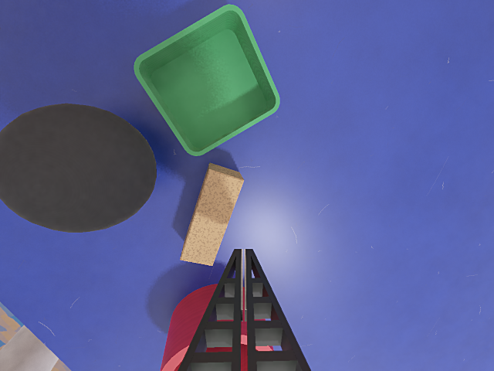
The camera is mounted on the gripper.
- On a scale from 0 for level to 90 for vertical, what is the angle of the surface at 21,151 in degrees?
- around 23°
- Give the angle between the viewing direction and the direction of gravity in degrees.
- around 20°
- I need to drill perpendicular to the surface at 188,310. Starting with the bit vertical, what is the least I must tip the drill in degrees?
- around 90°
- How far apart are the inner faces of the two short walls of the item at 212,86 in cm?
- around 6 centimetres
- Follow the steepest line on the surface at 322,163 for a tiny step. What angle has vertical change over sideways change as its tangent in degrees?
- around 0°
